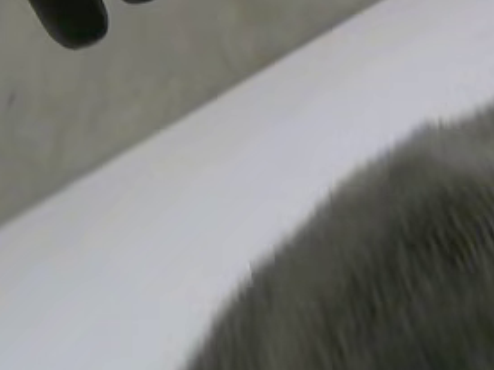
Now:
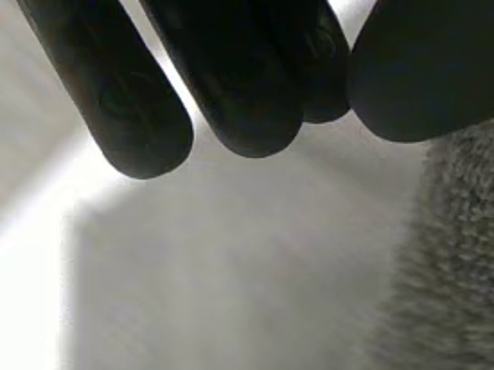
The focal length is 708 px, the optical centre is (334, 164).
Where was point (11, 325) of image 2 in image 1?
[104, 212]
